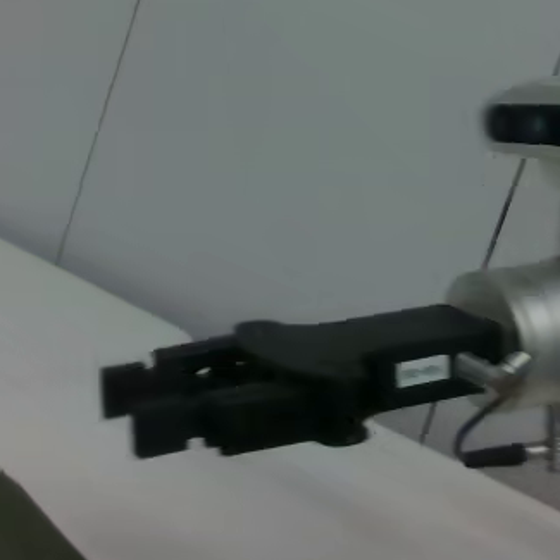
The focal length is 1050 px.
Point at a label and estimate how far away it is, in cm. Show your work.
Pixel: (417, 373)
Opposite edges: (396, 376), (448, 366)
Apparent size = sqrt((448 - 396)^2 + (376 - 366)^2) = 53 px
Actual size ≈ 2.3 cm
Distance = focal length * actual size / apparent size = 1050 * 2.3 / 53 = 45.6 cm
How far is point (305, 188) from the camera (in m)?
0.908
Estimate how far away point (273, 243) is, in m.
0.920
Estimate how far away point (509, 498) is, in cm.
77.3
